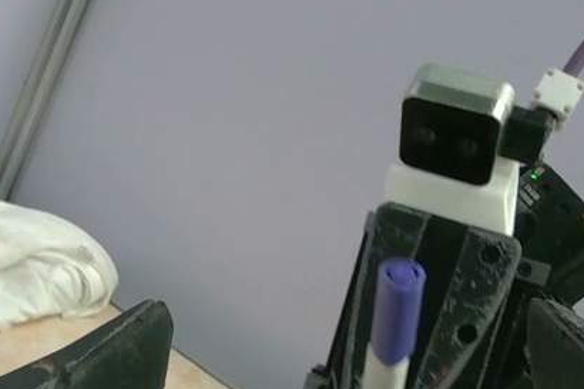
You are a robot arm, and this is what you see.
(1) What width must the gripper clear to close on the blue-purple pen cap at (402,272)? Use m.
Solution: 0.013 meters
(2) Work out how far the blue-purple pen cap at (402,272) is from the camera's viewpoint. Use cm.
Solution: 16.8 centimeters
